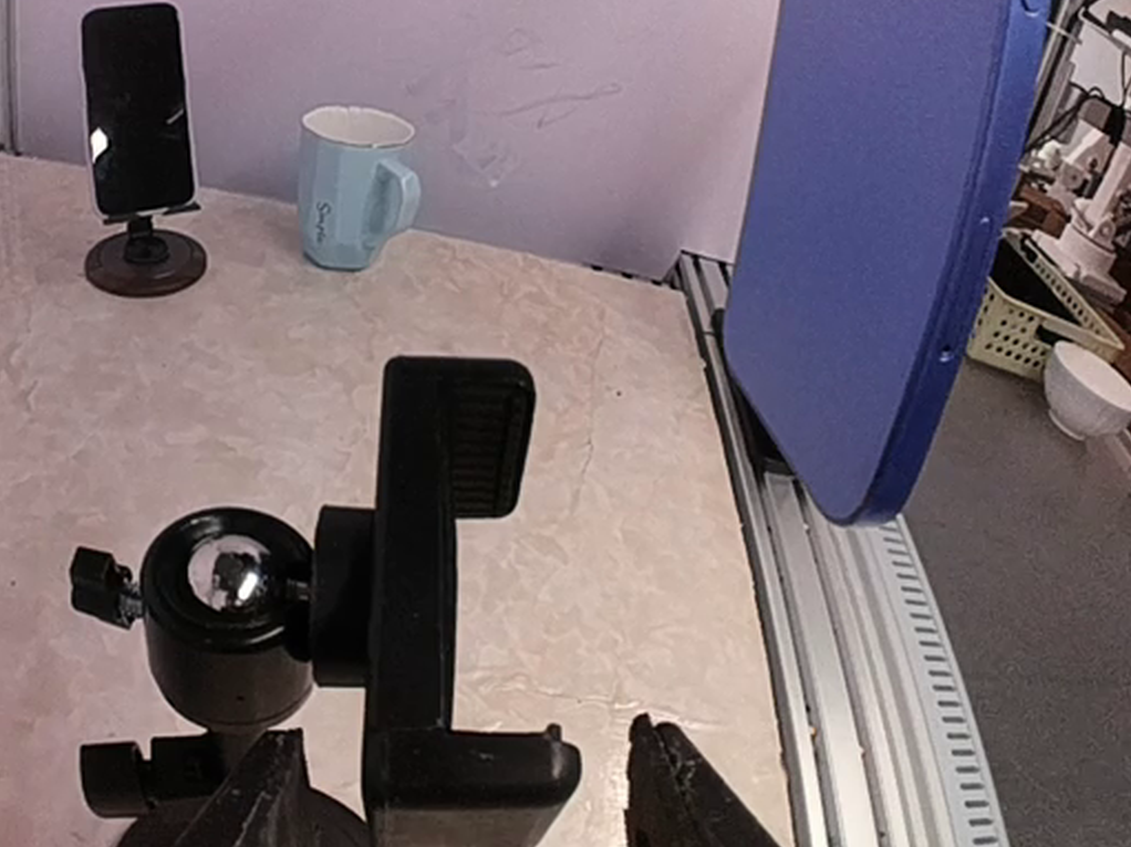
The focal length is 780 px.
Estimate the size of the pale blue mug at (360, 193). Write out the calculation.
Physical span ≈ 12.7 cm
Endpoints: (360, 109), (360, 268)
Span in pixels = 268 - 109 = 159 px
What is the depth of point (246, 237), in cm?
61.4
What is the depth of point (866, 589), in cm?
42.2
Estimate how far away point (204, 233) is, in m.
0.608
